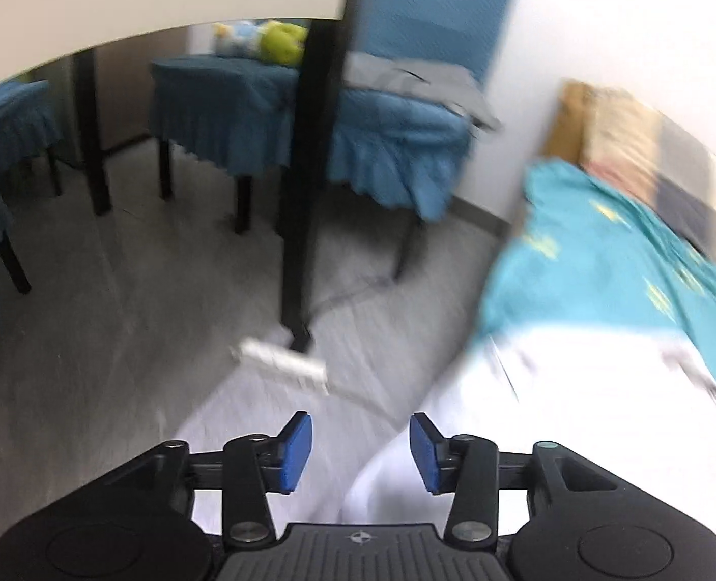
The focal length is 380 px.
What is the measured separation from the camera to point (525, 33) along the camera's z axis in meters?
0.756

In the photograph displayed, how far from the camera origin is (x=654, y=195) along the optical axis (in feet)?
1.800

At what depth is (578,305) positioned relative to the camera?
1.090 ft

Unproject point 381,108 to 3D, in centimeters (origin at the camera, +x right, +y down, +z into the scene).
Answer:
(4.2, -33.6, 63.9)

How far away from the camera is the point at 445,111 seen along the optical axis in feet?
2.057

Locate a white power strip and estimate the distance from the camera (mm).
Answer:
[282, 365], 641 mm

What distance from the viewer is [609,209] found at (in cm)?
51.7

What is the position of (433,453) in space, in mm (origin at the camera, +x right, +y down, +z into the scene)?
(20, 44, 94)

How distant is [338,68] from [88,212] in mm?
927

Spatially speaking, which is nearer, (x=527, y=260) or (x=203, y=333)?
(x=527, y=260)

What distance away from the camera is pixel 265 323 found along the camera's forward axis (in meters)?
0.745

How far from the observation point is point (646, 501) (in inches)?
2.03

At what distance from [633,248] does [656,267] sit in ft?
0.158

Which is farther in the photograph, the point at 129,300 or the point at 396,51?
the point at 396,51

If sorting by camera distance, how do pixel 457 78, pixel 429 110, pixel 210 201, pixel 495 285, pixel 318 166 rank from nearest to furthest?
pixel 495 285, pixel 318 166, pixel 429 110, pixel 457 78, pixel 210 201

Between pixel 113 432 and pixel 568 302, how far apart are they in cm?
69.7

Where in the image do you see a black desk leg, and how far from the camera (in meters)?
(307, 205), 0.543 meters

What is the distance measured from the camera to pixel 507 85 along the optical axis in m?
0.866

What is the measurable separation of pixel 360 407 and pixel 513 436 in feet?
1.527
